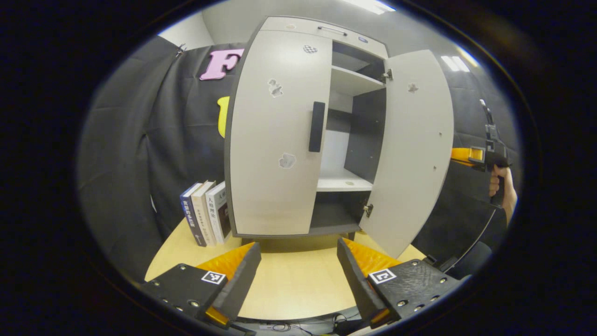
(1) What's the 3D distance the pale wood table seen at <289, 280> to the books seen at <203, 212>?
A) 89.5 cm B) 44.2 cm
Solution: B) 44.2 cm
(2) How far apart are the spot at <338, 138> and the spot at <315, 273> in real space, point to point?
A) 146.3 cm B) 304.5 cm C) 70.3 cm D) 33.8 cm
Solution: C) 70.3 cm
(3) camera to the pale wood table seen at <289, 280> distance pls
A) 21.7 cm B) 79.1 cm C) 11.4 cm D) 41.4 cm
Solution: D) 41.4 cm
(4) Which one's further back, the spot at <321, 139> or the spot at <384, 177>?
A) the spot at <321, 139> B) the spot at <384, 177>
Solution: B) the spot at <384, 177>
(5) please estimate depth for the books seen at <203, 212>
A) 16.7 cm B) 23.6 cm C) 33.3 cm D) 47.0 cm
Solution: D) 47.0 cm
(6) The spot at <397, 130> or the spot at <361, 171>: which one is nearer the camera?
A) the spot at <397, 130> B) the spot at <361, 171>
Solution: A) the spot at <397, 130>
(7) Is the spot at <338, 138> farther from the camera than the spot at <381, 149>?
A) Yes B) No
Solution: A) Yes
(8) Is the spot at <315, 273> nearer than 20 cm to the camera or not?
A) No B) Yes
Solution: A) No
